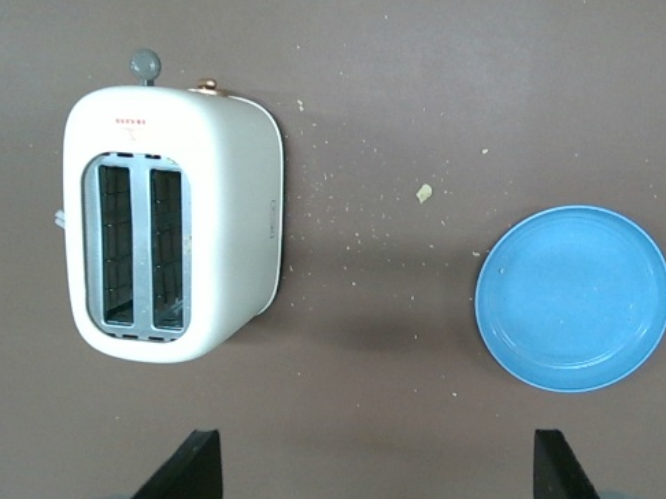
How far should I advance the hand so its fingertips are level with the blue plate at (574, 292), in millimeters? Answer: 391 mm
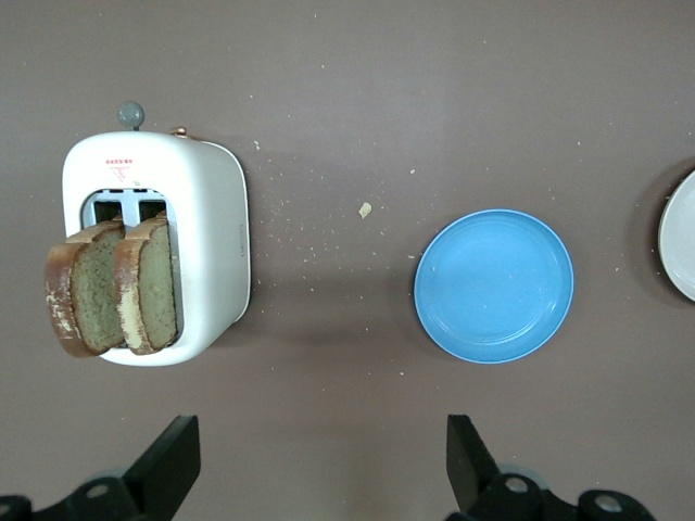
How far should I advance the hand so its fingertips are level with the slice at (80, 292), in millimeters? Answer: 165 mm
